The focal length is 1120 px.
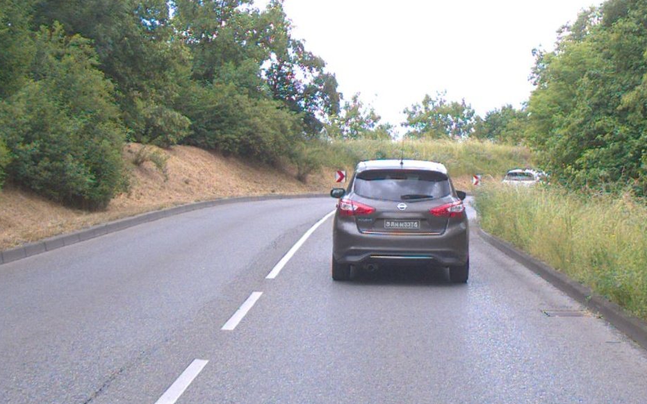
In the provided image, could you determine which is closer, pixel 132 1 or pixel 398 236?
pixel 398 236

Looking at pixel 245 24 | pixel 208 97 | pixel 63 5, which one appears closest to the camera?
pixel 63 5

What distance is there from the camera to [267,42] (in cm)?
5529

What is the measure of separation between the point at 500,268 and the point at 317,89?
4417 centimetres

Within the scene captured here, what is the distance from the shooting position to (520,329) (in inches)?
412

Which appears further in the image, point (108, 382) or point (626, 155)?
point (626, 155)

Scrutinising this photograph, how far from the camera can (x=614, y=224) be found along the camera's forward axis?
14102mm

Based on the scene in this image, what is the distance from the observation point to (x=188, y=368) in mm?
8449

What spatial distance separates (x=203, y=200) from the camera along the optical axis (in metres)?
33.5

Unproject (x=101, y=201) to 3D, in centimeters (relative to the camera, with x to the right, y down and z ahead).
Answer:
(-511, -2, 2636)

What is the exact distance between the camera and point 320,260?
17257 mm

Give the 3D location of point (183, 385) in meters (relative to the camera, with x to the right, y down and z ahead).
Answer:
(-0.94, 1.19, 7.75)

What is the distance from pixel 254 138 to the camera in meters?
49.1

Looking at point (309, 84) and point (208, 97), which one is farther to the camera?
point (309, 84)

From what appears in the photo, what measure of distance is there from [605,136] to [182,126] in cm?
2733

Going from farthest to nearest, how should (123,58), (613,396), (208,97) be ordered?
(208,97), (123,58), (613,396)

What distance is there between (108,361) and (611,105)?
53.3ft

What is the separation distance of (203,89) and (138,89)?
44.7 feet

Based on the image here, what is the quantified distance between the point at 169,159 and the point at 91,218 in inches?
542

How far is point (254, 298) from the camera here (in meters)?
12.6

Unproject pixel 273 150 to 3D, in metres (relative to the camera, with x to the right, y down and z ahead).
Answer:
(-2.14, -2.12, 48.59)

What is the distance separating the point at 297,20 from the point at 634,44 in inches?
1597

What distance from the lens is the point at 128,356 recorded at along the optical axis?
29.2ft
